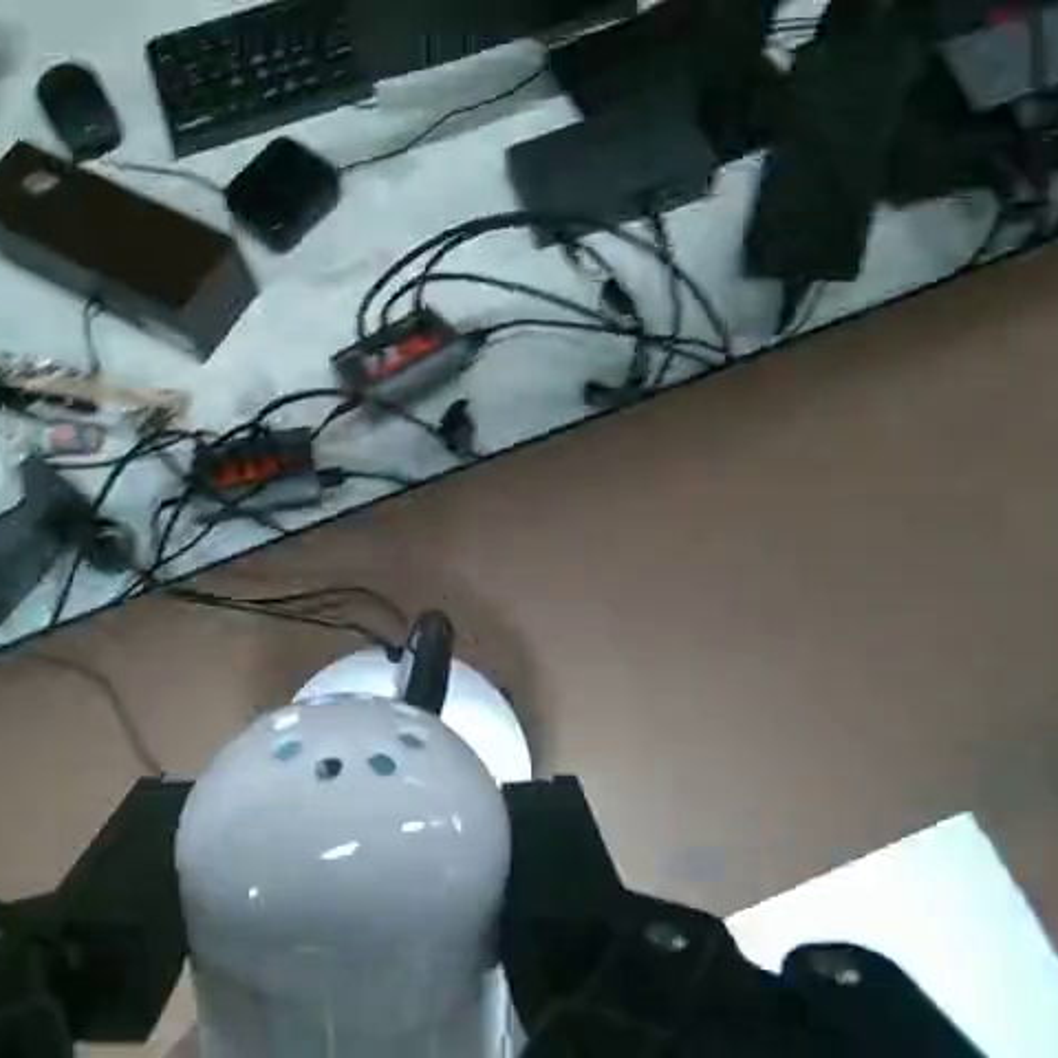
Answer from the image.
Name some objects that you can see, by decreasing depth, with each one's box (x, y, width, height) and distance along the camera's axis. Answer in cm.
1. black keyboard: [148, 0, 225, 156]; 73.7 cm
2. black computer mouse: [37, 62, 86, 101]; 73.6 cm
3. small black square device: [225, 137, 114, 116]; 68.1 cm
4. black power adapter: [507, 75, 212, 148]; 66.7 cm

